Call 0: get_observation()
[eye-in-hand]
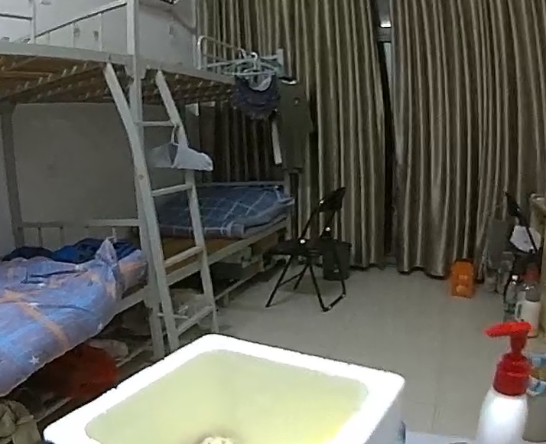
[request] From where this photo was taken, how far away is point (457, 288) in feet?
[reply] Around 10.6 ft
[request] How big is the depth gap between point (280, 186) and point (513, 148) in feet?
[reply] Around 2.0 ft
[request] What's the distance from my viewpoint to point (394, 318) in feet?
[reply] Around 9.3 ft
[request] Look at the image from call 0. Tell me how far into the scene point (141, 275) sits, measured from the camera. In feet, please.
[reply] Around 6.8 ft
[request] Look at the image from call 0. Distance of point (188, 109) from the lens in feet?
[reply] Around 13.6 ft
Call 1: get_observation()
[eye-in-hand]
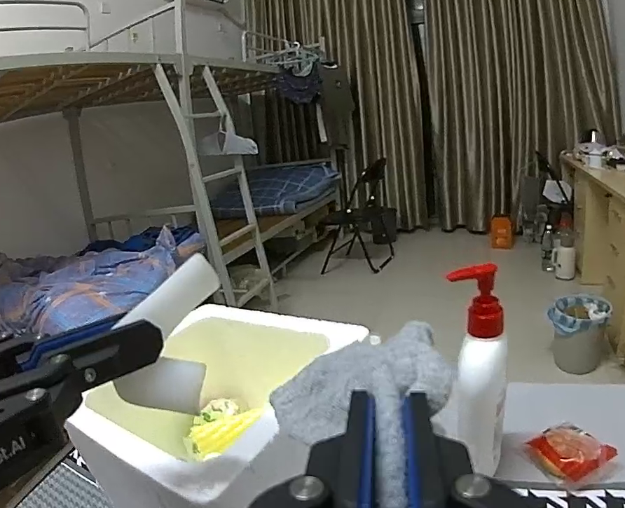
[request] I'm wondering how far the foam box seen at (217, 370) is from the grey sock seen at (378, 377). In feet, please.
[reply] Around 0.9 ft
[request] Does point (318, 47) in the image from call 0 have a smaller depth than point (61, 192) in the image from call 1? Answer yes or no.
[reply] No
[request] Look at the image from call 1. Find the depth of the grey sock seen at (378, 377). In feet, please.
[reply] Around 0.4 ft
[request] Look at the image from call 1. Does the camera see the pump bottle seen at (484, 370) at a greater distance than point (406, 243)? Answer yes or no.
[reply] No
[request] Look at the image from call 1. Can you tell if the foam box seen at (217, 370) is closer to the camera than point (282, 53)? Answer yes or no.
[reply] Yes
